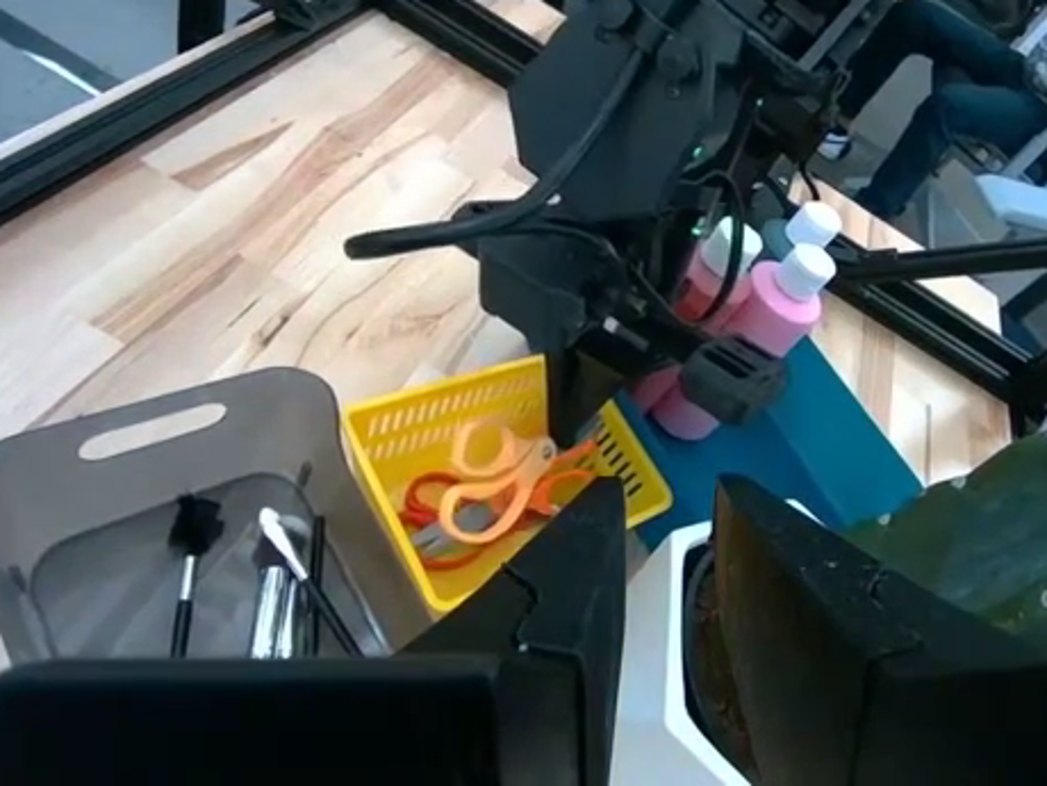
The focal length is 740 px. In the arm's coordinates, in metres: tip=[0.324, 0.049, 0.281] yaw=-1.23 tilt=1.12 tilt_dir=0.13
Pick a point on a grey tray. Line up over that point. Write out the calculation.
Grey tray: at (35, 513)
Where the gripper would land: below the picture
Gap right in the picture ~ -0.163 m
Gap up in the picture ~ 0.100 m
Picture right, in the arm's axes = (cos(yaw), sin(yaw)) = (cos(-1.23), sin(-1.23)) = (0.334, -0.942)
Picture up, in the arm's axes = (-sin(yaw), cos(yaw)) = (0.942, 0.334)
Move = gap right * picture right + gap up * picture up = -0.163 * (0.334, -0.942) + 0.100 * (0.942, 0.334) = (0.040, 0.187) m
Target = tip + move = (0.324, 0.049) + (0.040, 0.187) = (0.364, 0.236) m
Length of the move = sqrt(0.040**2 + 0.187**2) = 0.191 m
Already lined up (within 0.02 m)? 0.191 >= 0.02, so no
